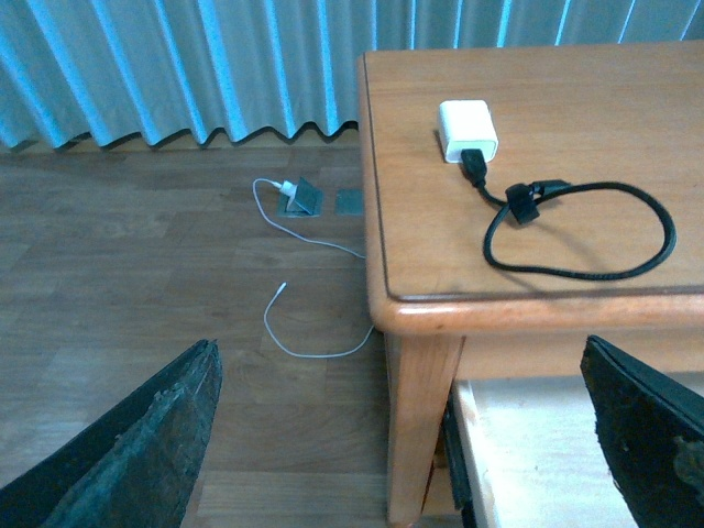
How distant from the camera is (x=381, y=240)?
10.74 inches

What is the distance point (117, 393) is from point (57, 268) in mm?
437

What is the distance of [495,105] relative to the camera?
40.9 cm

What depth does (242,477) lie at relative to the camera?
0.675 m

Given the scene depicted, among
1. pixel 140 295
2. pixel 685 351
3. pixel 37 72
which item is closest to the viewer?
pixel 685 351

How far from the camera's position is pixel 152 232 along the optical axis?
3.702 feet

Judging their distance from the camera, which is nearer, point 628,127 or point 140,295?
point 628,127

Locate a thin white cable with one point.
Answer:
(298, 355)

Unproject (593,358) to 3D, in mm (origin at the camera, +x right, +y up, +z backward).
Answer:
(53, -19, -95)

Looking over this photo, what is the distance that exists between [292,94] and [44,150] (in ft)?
2.910

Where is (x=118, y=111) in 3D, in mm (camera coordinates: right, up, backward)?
(-738, 502, -1376)

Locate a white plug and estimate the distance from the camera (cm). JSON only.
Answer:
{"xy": [288, 190], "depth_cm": 118.5}

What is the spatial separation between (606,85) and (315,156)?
103.4cm

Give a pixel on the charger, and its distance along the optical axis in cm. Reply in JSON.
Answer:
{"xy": [468, 131], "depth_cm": 32.2}

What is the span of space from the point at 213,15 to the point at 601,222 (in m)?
1.222

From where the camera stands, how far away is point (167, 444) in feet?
0.260

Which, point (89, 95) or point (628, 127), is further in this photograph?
point (89, 95)

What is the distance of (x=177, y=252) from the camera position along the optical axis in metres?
1.071

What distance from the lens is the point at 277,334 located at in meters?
0.878

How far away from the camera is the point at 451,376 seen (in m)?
0.297
